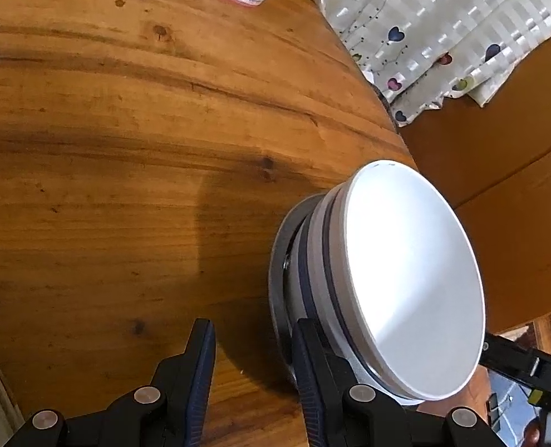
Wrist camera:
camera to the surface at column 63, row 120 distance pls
Around 14.7 centimeters
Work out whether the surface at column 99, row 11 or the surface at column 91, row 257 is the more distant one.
The surface at column 99, row 11
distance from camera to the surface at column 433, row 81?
Around 84.6 centimeters
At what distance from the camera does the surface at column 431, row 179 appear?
Around 98.9 centimeters
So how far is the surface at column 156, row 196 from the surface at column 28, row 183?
Around 6.5 centimeters
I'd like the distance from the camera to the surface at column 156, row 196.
Around 16.5 centimeters
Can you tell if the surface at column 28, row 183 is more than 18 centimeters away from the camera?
No
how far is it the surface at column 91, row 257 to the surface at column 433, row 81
Around 98.8 centimeters
